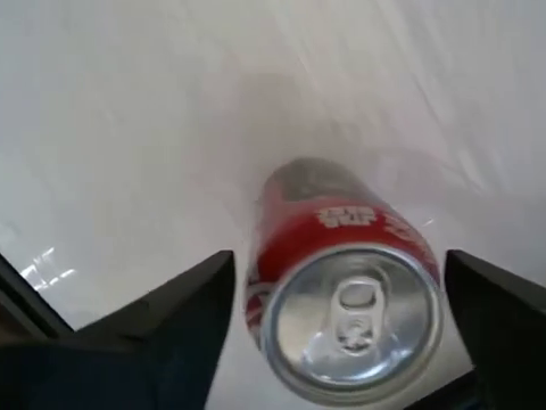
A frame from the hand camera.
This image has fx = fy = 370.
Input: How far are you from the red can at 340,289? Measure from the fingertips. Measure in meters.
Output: It measures 0.01 metres.
